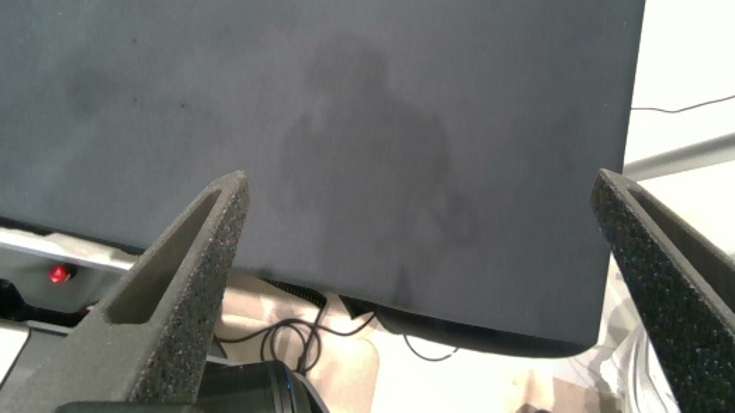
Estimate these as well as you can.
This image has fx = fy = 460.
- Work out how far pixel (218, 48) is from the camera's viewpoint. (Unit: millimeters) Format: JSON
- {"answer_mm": 342}
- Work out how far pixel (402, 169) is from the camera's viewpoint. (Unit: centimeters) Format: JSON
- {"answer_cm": 35.6}
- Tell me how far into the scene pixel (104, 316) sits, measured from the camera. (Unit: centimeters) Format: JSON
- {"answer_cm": 7.9}
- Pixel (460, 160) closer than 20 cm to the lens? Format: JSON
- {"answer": false}
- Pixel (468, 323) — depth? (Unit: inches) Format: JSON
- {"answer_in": 13.9}
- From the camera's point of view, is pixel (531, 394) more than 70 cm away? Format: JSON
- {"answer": true}
